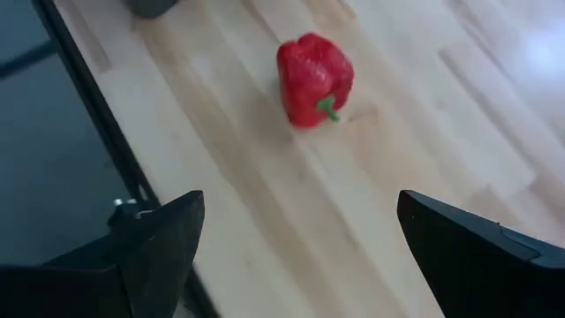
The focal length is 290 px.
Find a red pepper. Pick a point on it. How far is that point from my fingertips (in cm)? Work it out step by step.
Where the fingertips would meet: at (310, 208), depth ≈ 10.9 cm
Red pepper: at (312, 63), depth ≈ 23.2 cm
Ahead = object depth - fingertip depth = 23.2 - 10.9 = 12.3 cm
Right of the fingertips ≈ 1.4 cm
Down from the fingertips ≈ -9.6 cm
Straight-line distance = √(ahead² + right² + down²) = √(12.3² + 1.4² + (-9.6)²) = 15.7 cm
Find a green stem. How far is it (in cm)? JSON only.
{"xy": [327, 102], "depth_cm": 24.5}
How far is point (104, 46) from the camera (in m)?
0.309
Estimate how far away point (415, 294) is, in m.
0.254
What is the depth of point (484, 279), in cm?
6.9
